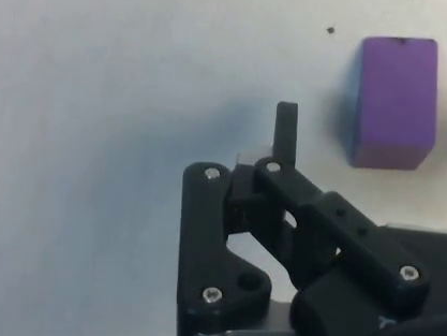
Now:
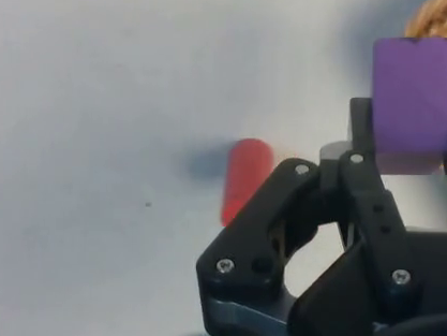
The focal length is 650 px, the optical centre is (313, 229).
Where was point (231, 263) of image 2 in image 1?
moved
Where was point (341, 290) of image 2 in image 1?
moved
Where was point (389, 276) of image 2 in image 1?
moved
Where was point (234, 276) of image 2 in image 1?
moved
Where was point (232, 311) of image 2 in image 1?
moved
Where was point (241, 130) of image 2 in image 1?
hidden
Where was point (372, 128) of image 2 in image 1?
moved
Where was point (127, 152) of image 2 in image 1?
hidden
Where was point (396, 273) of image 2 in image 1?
moved
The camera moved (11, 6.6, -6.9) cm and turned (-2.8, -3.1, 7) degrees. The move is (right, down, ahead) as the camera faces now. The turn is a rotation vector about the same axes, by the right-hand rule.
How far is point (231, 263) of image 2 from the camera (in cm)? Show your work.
Same point in image 1: it moved, so can't triangulate
Estimated depth: about 15.3 cm
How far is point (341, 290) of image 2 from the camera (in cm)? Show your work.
Same point in image 1: it moved, so can't triangulate
Estimated depth: about 14.2 cm
